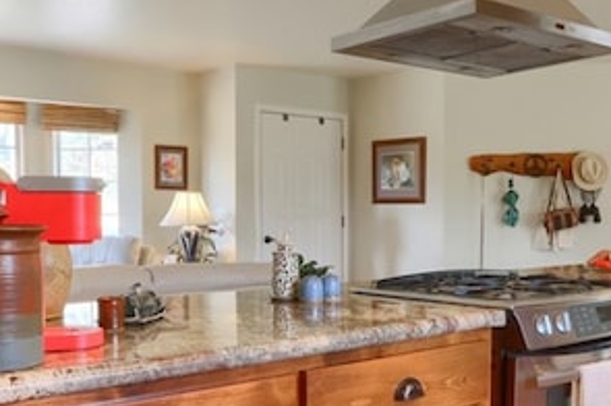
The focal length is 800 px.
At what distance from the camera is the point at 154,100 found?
7.04 meters

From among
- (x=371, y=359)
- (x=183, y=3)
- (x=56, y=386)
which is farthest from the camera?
(x=183, y=3)

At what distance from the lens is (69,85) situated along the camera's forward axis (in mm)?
6556

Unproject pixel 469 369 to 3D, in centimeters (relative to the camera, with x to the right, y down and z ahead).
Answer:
(38, 38, 180)

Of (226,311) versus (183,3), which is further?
(183,3)

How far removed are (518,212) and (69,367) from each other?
5.48m

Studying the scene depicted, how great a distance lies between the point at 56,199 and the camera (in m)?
1.39

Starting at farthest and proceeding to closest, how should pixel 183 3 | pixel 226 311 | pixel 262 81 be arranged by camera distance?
pixel 262 81, pixel 183 3, pixel 226 311

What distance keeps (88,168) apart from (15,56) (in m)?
1.12

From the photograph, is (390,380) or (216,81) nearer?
(390,380)

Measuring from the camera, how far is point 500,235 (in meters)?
6.30

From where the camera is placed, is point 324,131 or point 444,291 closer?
point 444,291

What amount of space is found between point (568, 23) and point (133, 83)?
5.25 metres

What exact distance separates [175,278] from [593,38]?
82.8 inches

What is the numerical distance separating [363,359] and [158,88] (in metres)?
5.78

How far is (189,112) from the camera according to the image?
7.24 metres

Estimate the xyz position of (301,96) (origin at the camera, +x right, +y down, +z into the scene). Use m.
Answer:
(-0.03, -0.91, 7.09)

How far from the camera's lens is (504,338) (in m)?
1.86

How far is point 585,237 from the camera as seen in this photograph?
20.8ft

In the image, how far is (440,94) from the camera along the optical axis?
643cm

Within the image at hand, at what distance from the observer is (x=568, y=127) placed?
249 inches

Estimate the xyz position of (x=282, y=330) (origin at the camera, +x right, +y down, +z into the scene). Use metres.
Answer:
(-0.04, 0.25, 1.58)

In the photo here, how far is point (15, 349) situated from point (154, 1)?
12.8 ft
